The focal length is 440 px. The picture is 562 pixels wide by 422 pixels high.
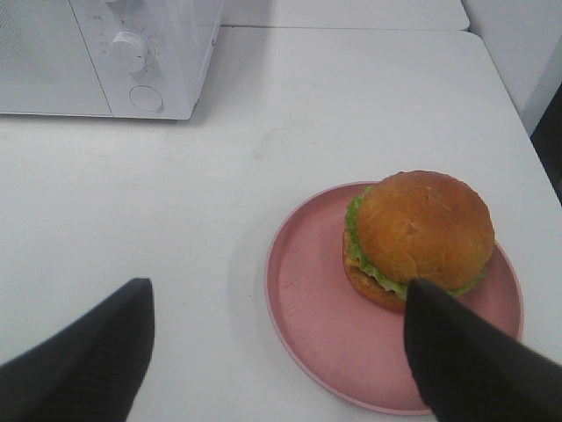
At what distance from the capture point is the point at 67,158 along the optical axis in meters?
0.501

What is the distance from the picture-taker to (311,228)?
425 mm

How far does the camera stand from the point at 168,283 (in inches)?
15.69

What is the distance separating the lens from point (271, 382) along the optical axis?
341 millimetres

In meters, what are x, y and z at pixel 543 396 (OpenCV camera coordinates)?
(0.040, 0.031, 0.068)

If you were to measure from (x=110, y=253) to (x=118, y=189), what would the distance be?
0.081 meters

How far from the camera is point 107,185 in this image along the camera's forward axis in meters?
0.476

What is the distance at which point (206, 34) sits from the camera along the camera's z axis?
0.577 metres

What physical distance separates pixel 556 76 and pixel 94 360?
0.576 metres

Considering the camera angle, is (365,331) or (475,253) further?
(365,331)

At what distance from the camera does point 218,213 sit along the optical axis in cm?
45.0

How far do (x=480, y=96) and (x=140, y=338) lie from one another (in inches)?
22.70

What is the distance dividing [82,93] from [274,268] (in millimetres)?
303

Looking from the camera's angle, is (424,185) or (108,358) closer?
(108,358)

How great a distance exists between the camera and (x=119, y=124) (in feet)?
1.771

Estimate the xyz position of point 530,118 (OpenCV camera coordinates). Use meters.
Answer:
(0.315, -0.096, 0.558)
